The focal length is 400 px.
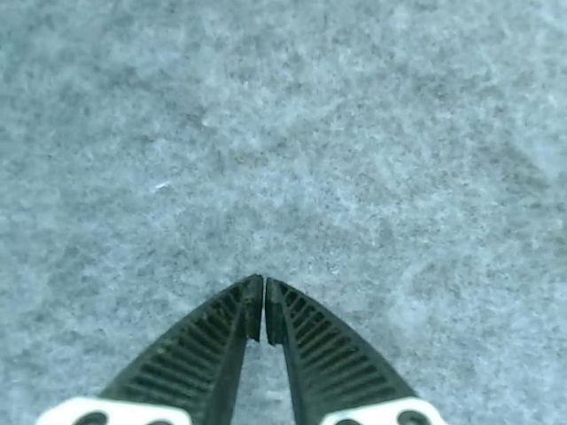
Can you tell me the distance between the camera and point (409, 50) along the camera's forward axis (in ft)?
0.479

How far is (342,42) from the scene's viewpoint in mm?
147

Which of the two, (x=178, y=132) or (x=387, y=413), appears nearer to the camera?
(x=387, y=413)

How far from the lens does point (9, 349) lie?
0.439ft

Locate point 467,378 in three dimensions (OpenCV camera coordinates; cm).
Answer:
(5.6, 5.4, 13.0)

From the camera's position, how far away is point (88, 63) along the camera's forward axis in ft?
0.486

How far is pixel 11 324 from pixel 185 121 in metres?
0.091

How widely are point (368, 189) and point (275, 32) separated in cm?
6.8

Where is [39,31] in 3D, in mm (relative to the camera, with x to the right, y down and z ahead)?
(-96, -69, 150)

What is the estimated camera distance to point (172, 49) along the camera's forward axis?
5.83 inches

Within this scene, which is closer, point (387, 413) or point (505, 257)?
point (387, 413)

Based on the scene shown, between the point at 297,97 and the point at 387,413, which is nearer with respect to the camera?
the point at 387,413

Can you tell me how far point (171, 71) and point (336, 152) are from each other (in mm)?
68

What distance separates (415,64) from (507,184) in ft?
0.176

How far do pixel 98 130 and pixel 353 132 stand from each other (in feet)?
0.300

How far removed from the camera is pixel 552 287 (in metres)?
0.133

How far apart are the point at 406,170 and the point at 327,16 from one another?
2.54 inches

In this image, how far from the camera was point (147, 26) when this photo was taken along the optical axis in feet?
0.491

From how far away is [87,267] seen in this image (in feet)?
0.452

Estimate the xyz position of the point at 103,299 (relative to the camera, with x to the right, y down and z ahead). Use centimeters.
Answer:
(-6.5, 2.9, 13.6)

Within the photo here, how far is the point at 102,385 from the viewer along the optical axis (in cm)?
13.2
